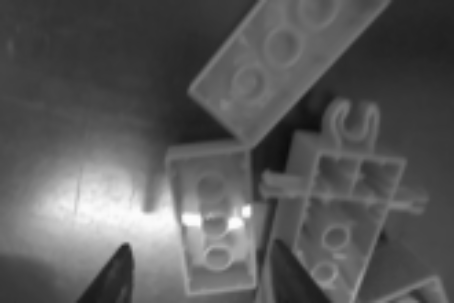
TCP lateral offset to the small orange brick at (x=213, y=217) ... Right by 0.3 in.
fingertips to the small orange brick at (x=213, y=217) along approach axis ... 0.3 in.
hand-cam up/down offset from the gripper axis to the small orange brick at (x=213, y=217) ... Up by 0.4 in.
